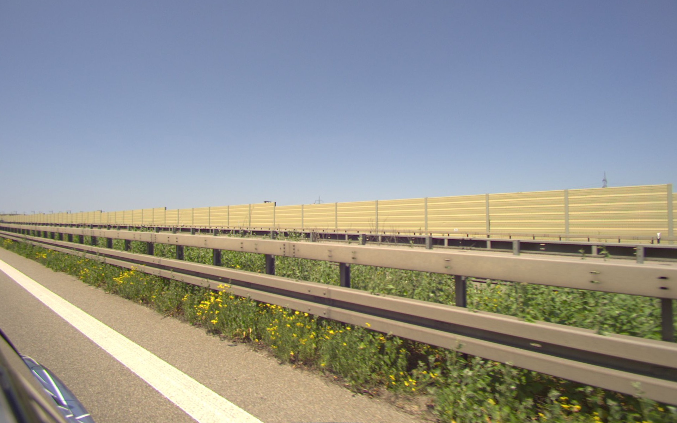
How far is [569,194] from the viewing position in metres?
22.9

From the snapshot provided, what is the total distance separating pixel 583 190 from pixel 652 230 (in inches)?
160

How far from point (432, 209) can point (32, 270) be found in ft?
83.7

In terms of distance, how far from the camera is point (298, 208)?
3980 cm

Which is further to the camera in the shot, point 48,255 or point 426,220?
point 426,220

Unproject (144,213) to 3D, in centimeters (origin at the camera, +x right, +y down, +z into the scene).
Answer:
(-3650, 57, 6801)

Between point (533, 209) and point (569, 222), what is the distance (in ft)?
7.40

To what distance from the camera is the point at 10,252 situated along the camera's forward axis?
15.6 m

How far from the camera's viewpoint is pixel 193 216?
5565 cm

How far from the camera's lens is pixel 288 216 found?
40.9m

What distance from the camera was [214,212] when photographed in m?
51.5

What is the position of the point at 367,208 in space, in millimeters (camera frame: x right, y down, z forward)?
(3261, -190, 33553)

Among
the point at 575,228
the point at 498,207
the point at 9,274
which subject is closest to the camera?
the point at 9,274

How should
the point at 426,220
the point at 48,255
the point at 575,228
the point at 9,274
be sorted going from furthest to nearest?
the point at 426,220, the point at 575,228, the point at 48,255, the point at 9,274

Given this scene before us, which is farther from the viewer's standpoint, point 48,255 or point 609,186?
point 609,186

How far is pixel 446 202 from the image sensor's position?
93.3 ft

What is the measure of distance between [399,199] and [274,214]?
56.7ft

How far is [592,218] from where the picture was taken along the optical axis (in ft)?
72.6

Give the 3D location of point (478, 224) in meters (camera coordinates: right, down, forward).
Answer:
(11.05, 1.06, 26.70)

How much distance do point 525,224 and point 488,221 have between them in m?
2.45

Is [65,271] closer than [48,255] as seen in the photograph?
Yes

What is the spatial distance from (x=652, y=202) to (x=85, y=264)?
2748 centimetres

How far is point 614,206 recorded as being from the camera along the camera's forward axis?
844 inches
